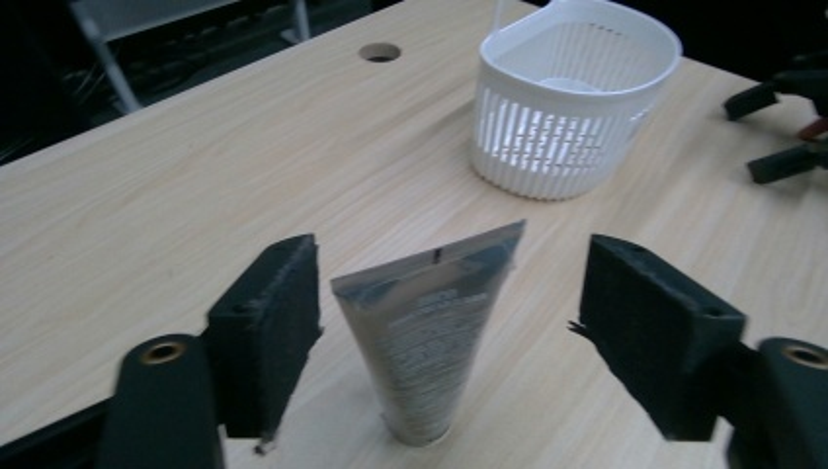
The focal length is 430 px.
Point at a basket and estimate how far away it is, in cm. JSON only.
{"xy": [579, 63], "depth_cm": 39.1}
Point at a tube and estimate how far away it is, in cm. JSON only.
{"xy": [414, 301], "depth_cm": 13.1}
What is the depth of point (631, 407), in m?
0.238
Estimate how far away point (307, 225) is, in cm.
31.8
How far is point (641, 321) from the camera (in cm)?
8.0
